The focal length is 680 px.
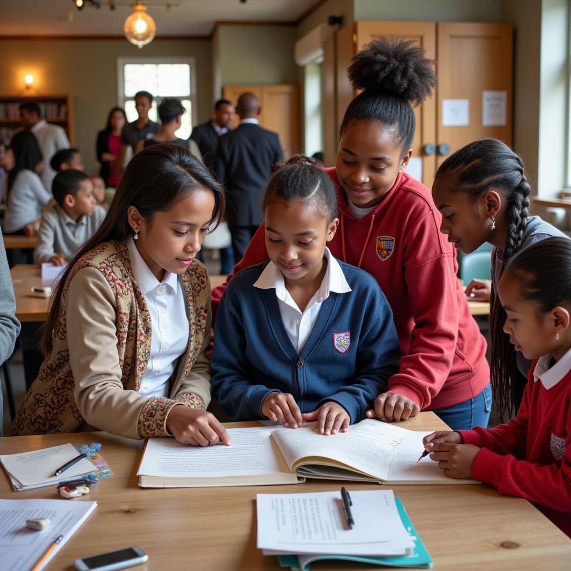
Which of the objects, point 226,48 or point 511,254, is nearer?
point 511,254

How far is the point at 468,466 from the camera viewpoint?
3.65 feet

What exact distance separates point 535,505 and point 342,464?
1.43 ft

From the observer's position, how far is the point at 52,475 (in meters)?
1.14

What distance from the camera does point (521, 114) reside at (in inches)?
193

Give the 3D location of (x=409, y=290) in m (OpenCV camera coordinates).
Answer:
(0.29, 0.01, 1.61)

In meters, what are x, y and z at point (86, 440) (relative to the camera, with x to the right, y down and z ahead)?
(-0.39, 0.30, 1.32)

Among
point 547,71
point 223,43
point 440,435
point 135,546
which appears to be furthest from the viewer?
point 223,43

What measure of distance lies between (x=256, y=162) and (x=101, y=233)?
13.0ft

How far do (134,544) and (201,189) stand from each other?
836mm

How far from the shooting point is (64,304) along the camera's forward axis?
1.49 m

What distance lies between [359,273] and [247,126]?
401 cm

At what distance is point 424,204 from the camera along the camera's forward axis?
1.63 meters

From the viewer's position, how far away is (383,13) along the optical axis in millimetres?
5406

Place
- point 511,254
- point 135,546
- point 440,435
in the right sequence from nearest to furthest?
point 135,546 < point 440,435 < point 511,254

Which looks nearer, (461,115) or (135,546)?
(135,546)

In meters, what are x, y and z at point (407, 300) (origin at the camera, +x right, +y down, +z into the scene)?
(0.30, 0.04, 1.67)

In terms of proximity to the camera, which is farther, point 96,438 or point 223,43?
point 223,43

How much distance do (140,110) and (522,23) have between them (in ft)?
12.8

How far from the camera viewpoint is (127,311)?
1.44 metres

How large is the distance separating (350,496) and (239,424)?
39 cm

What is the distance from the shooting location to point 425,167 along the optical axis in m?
5.12

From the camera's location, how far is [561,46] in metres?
4.46
